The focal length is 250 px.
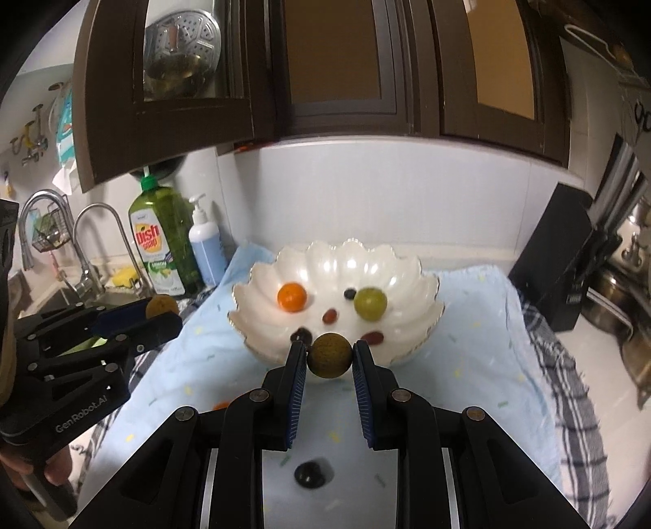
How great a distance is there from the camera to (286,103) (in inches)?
17.73

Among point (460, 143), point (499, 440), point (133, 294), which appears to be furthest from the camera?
point (133, 294)

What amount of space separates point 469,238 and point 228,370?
1.542 feet

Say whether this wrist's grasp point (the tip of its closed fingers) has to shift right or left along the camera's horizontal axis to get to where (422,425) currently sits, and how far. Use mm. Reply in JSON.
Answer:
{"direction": "right", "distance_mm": 25}

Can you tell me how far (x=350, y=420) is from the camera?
9.28 inches

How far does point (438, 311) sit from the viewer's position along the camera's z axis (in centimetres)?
27.6

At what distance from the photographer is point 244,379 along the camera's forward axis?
0.939 ft

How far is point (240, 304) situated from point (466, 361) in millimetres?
314

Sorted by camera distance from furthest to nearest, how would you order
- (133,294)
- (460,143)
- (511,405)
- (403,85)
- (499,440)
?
(133,294) → (403,85) → (460,143) → (511,405) → (499,440)

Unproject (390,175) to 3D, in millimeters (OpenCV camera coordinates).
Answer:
(103, -174, 387)

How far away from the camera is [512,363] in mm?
262

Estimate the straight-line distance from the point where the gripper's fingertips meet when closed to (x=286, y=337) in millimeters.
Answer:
221

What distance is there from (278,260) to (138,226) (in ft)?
0.898

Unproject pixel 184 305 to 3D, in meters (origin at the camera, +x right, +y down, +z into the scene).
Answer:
(-0.276, 0.049, 0.419)

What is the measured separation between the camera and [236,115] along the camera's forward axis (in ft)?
0.985

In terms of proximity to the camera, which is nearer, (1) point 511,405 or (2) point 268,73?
(1) point 511,405

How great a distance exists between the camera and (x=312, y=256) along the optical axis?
44.2 cm

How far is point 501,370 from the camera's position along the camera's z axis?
0.259 metres

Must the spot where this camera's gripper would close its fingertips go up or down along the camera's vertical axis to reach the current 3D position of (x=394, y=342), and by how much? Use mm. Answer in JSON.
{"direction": "down", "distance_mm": 43}

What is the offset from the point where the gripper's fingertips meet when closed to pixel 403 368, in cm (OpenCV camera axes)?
(9.1, 7.3, 15.8)

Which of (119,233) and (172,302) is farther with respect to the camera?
(119,233)

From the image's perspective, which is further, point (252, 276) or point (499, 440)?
point (252, 276)

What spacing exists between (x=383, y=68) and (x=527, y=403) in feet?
2.090

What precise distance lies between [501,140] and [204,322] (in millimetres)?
663

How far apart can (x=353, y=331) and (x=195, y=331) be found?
0.251 metres

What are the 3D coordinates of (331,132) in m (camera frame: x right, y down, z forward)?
(0.005, -0.279, 0.418)

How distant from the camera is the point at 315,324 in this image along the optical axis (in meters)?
0.359
